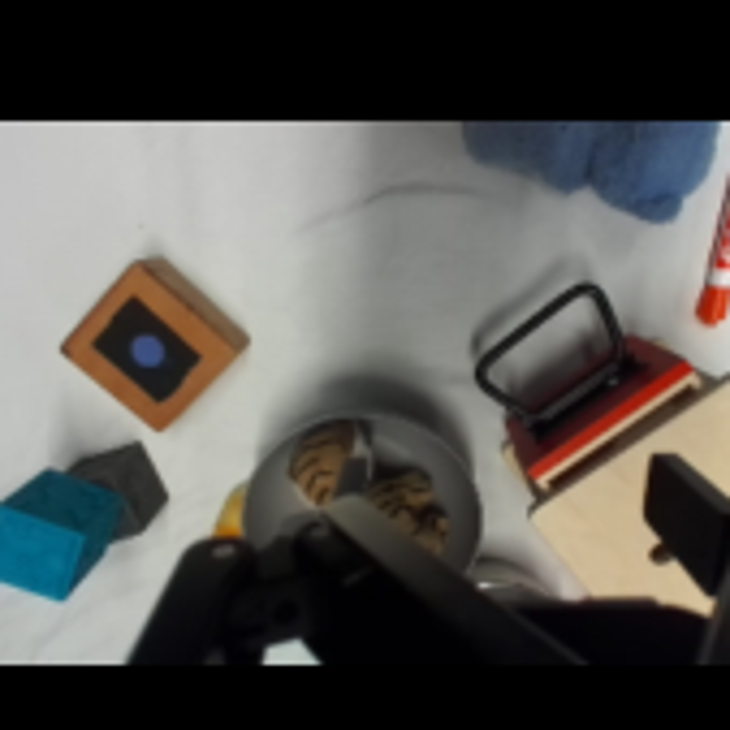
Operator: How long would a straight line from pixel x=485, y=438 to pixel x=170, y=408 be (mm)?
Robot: 246mm
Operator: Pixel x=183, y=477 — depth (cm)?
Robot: 44.7cm
